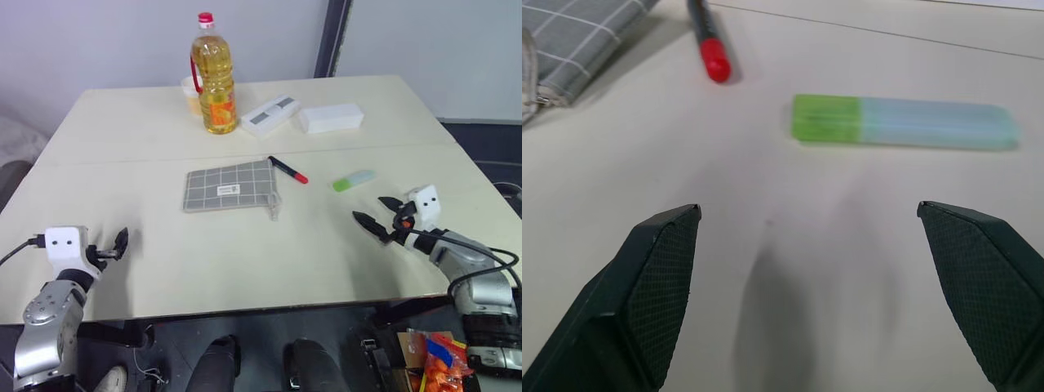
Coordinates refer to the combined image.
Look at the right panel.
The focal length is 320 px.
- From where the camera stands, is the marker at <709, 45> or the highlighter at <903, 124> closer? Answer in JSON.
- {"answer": "highlighter"}
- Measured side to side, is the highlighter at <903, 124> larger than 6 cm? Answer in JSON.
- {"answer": false}
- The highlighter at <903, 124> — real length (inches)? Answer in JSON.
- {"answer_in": 4.7}
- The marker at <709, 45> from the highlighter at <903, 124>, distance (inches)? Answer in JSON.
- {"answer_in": 5.3}
